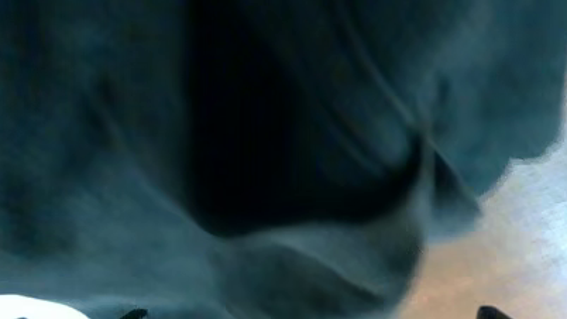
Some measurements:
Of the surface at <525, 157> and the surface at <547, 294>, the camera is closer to the surface at <525, 157>.
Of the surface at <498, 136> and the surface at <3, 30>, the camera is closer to the surface at <3, 30>.
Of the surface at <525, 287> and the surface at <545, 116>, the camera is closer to the surface at <545, 116>.
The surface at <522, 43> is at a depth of 14.8 cm.
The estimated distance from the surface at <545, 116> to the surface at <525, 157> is 2.0 cm.
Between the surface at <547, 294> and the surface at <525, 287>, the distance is 1.7 cm.
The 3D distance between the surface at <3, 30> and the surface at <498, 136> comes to 17.0 cm.
